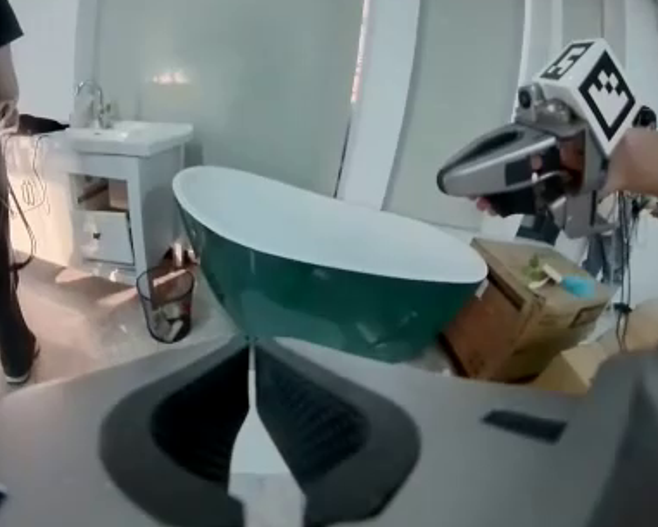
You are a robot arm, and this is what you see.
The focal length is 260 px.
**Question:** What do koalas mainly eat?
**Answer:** Eucalyptus leaves

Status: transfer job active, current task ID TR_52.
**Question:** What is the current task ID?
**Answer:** The current task ID is TR_52.

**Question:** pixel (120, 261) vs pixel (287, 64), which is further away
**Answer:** pixel (287, 64)

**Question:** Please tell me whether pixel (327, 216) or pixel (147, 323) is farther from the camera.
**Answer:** pixel (327, 216)

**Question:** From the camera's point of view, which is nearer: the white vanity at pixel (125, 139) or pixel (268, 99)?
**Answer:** white vanity at pixel (125, 139)

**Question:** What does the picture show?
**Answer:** A wrist or gripper camera view of a bathroom-like space with a green and white bathtub, a white sink cabinet, a wire-style bin, cardboard boxes and a hand holding a device with a marker cube.

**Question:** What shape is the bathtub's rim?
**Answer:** A long, curved oval

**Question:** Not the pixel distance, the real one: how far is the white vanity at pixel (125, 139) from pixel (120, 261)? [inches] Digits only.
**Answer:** 20.5

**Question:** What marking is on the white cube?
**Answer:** It has black and white square marker patterns on its faces.

